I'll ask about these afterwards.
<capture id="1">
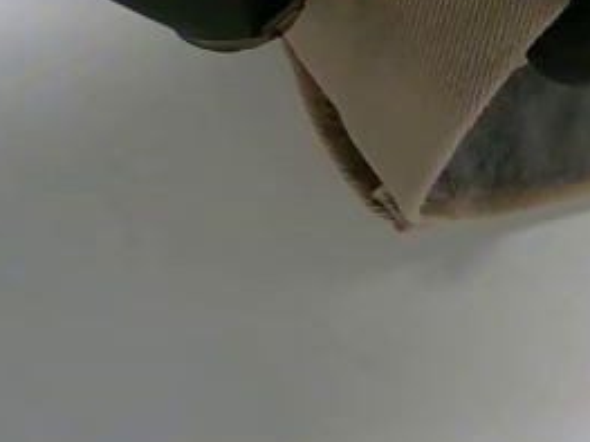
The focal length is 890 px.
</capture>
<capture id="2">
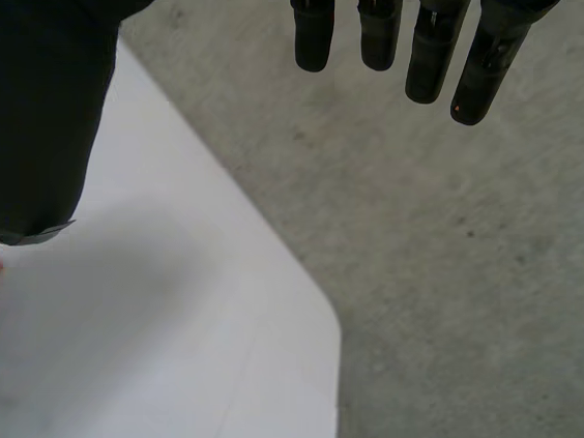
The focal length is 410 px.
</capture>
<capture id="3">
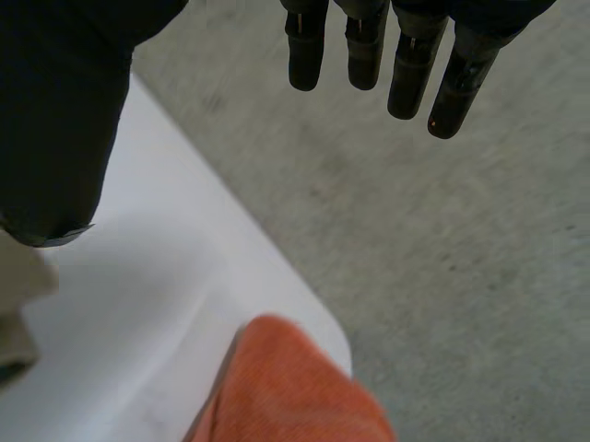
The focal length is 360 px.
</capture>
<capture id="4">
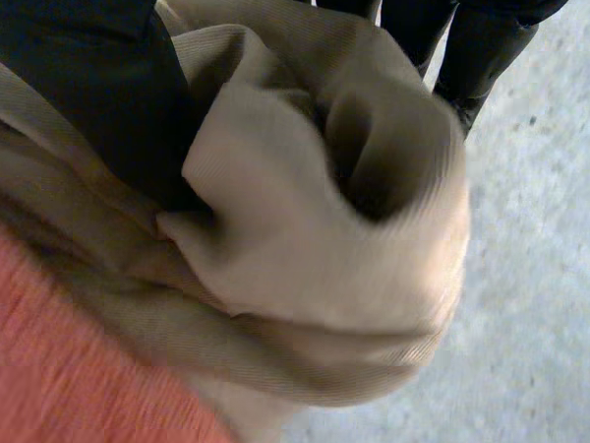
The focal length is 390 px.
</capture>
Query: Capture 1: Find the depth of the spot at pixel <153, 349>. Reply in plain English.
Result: The z-distance from the camera to the spot at pixel <153, 349> is 19 cm.
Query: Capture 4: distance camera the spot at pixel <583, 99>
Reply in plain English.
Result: From the lens, the spot at pixel <583, 99> is about 45 cm away.
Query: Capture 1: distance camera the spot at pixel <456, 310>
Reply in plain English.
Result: The spot at pixel <456, 310> has a depth from the camera of 20 cm.
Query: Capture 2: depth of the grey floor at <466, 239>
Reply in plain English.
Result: The camera sees the grey floor at <466, 239> at a depth of 52 cm.
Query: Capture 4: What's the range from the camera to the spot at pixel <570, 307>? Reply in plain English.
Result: The spot at pixel <570, 307> lies at roughly 47 cm from the camera.
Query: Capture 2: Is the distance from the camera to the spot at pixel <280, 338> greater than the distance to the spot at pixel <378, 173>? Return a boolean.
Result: False
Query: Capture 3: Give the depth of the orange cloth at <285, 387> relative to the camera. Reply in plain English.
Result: The z-distance from the camera to the orange cloth at <285, 387> is 27 cm.
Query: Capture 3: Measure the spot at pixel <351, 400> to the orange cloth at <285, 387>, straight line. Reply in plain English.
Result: As the crow flies, the spot at pixel <351, 400> to the orange cloth at <285, 387> is 7 cm.
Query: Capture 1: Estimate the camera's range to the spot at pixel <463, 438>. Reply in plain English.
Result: The spot at pixel <463, 438> has a depth from the camera of 20 cm.
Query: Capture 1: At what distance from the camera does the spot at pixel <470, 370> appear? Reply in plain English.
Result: The camera is separated from the spot at pixel <470, 370> by 20 cm.
